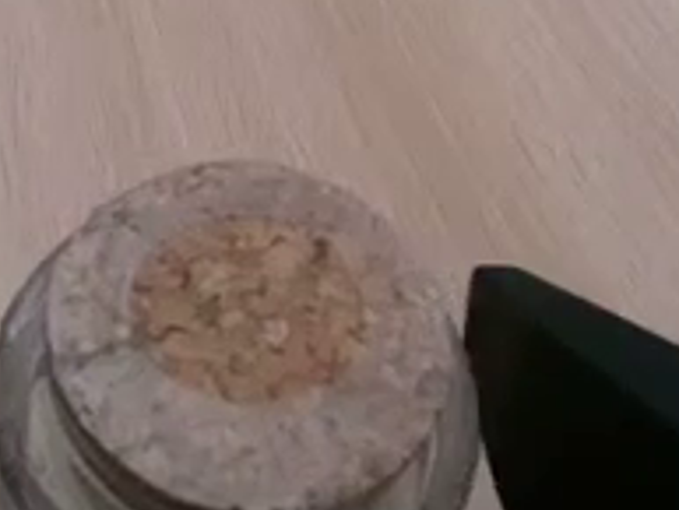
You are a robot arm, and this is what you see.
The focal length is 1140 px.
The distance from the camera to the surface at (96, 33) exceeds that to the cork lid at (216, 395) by 9.1 cm.
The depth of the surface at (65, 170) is 16.5 cm.
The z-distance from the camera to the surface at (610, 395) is 8.7 cm.
